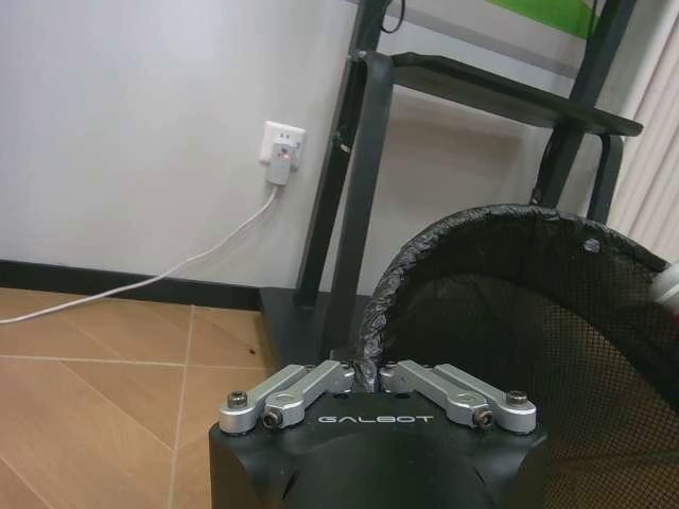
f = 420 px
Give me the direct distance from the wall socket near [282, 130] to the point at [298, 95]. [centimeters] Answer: 7.8 centimeters.
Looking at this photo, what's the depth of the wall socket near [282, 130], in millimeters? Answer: 868 millimeters.
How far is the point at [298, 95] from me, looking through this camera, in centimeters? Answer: 85.7 centimeters.
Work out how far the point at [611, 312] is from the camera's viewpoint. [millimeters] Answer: 241 millimeters.
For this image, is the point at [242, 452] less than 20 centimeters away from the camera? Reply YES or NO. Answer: YES.
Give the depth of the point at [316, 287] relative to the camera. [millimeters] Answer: 875 millimeters.
